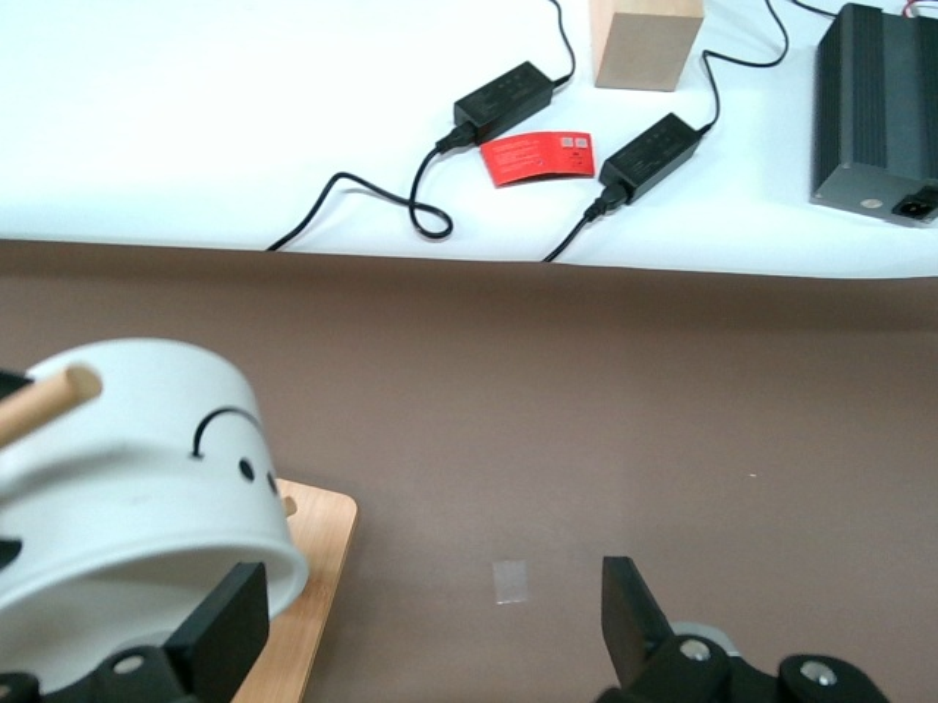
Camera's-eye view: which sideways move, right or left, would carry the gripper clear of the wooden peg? Right
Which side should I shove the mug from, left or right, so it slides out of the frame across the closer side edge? Right
